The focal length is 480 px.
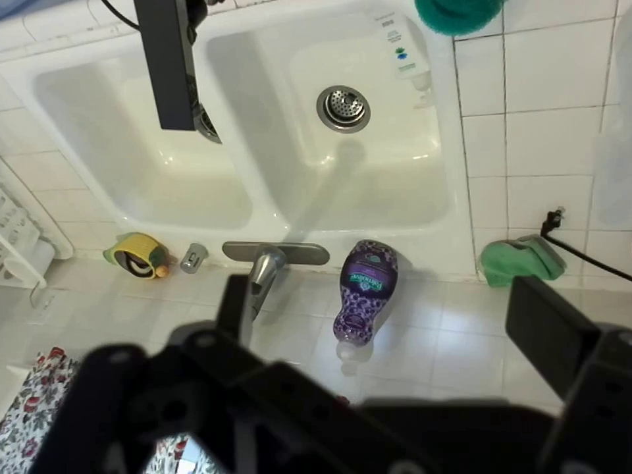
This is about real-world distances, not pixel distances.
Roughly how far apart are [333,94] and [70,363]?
2.571 feet

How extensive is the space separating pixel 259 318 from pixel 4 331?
748 mm

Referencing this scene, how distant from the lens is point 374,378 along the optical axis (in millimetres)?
869

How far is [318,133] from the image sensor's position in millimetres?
1062

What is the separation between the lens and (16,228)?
124.0 centimetres

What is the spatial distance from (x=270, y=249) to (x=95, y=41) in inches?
17.75

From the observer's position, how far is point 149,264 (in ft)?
3.806

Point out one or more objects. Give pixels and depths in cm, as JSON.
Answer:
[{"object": "purple soap bottle", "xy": [367, 286], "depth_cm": 88.0}]

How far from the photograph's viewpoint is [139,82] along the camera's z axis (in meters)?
1.079

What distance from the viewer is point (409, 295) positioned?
973 mm

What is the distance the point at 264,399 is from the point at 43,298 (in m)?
1.439

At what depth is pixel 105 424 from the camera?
0.281ft

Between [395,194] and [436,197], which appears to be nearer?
[436,197]

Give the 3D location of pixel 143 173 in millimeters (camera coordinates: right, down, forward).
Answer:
(-444, -163, 1219)

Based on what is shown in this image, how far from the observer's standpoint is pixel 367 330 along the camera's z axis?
0.832 metres

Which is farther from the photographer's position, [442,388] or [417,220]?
[417,220]

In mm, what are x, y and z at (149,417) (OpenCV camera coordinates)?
(-38, 42, 109)

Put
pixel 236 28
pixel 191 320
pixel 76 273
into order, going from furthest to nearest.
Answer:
pixel 76 273 → pixel 191 320 → pixel 236 28
